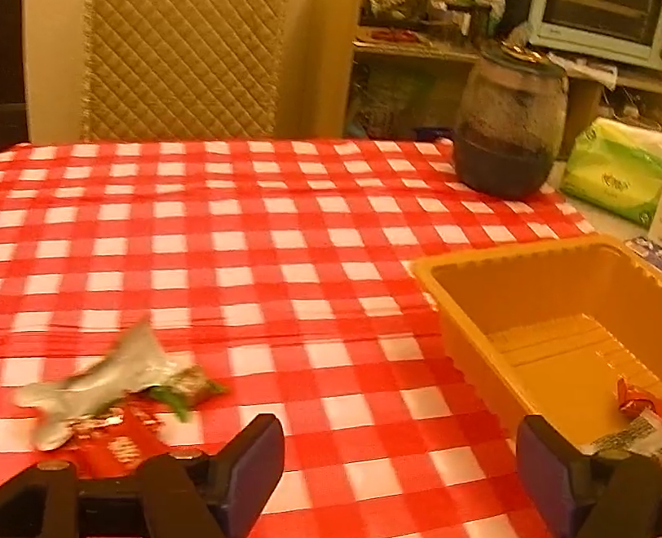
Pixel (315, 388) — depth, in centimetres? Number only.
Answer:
40.2
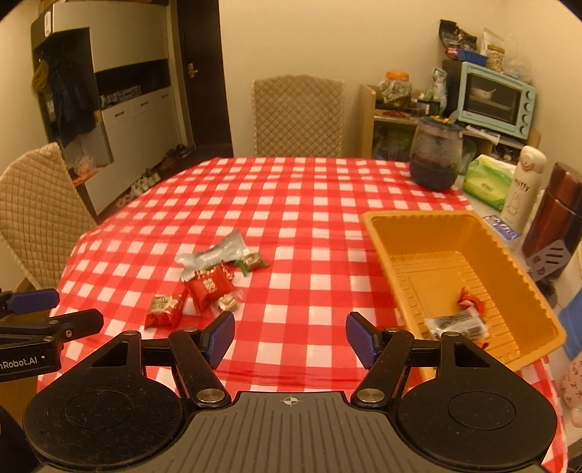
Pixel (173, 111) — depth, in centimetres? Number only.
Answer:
266.1
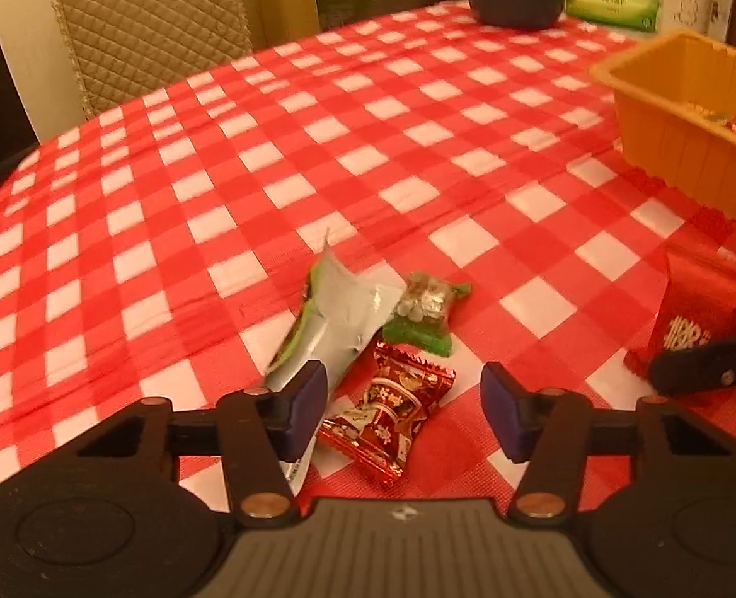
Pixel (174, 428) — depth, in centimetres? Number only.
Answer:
9.0
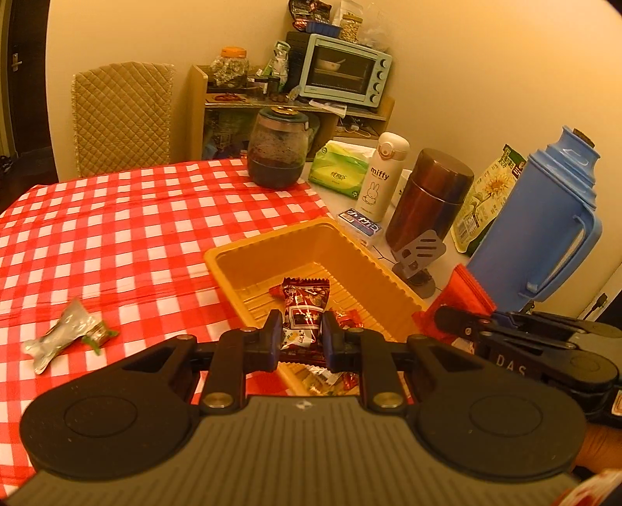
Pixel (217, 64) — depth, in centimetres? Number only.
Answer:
102.2
